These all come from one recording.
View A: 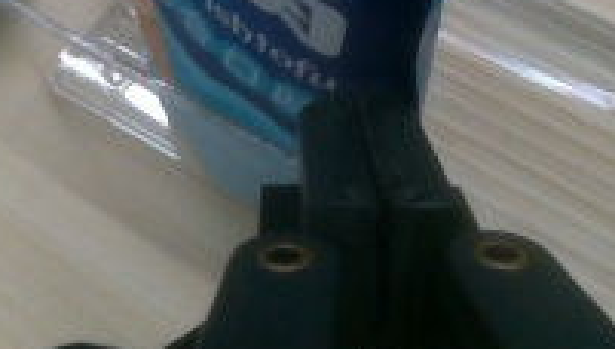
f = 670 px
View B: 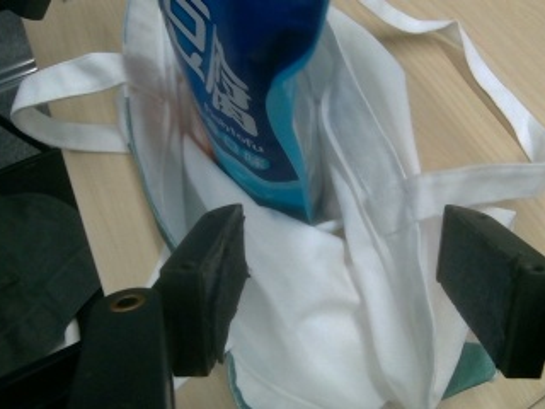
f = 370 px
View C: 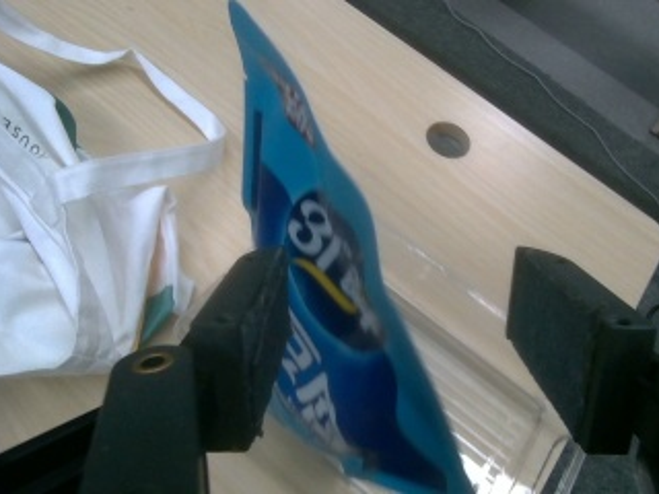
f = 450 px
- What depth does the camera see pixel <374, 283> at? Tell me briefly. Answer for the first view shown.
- That's 8.4 cm.
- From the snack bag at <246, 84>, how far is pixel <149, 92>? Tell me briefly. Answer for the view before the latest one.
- Just about 12.6 cm.
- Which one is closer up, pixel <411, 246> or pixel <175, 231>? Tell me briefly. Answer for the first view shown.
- It's pixel <411, 246>.
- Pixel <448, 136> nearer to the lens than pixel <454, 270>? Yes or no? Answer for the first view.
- no
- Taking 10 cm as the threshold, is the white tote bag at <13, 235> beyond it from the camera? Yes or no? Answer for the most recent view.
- yes
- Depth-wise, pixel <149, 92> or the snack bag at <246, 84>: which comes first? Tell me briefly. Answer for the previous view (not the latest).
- The snack bag at <246, 84>.
